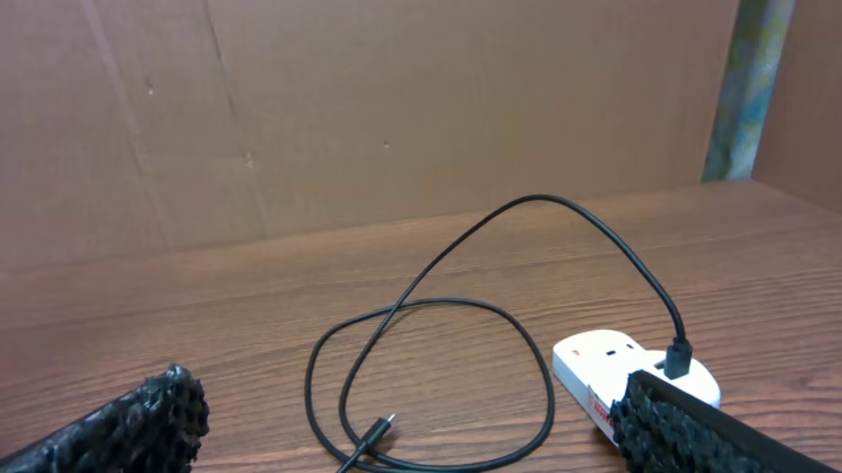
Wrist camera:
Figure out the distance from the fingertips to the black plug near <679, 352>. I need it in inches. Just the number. 8.1
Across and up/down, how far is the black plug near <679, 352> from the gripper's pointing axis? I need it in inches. 5.7 to the right / 3.4 down
